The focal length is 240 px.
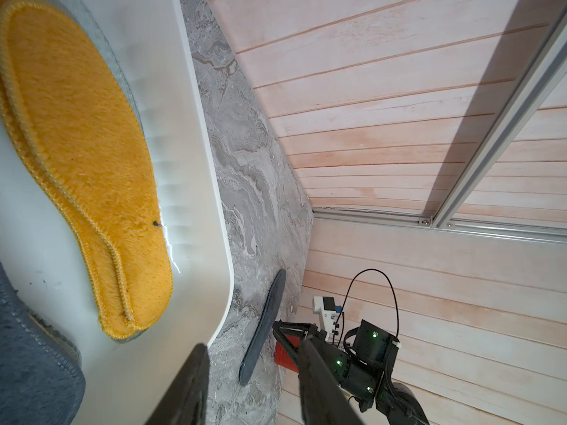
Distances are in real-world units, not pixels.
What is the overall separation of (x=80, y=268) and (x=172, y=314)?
104mm

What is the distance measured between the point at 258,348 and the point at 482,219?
706 mm

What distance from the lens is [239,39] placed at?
35.3 centimetres

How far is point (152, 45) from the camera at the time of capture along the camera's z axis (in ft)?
0.569

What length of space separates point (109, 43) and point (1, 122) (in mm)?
93

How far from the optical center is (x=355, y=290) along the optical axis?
81.1 centimetres

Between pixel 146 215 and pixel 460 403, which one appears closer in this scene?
pixel 146 215

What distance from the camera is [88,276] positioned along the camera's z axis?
17.5 centimetres

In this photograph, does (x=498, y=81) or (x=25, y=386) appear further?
(x=498, y=81)

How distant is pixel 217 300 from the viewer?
0.837 feet

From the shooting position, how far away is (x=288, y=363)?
60.5 centimetres

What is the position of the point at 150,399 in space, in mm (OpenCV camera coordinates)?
(-111, 146, 183)

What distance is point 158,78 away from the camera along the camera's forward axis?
18.3cm

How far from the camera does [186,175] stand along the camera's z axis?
218 millimetres

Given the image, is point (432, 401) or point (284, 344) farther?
point (432, 401)

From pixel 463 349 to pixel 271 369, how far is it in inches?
20.58

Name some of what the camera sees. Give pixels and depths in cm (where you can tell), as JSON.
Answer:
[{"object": "white storage box", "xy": [216, 221], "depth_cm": 23.1}, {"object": "red container", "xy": [284, 358]}]

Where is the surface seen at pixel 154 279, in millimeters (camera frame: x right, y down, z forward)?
(-120, 58, 207)
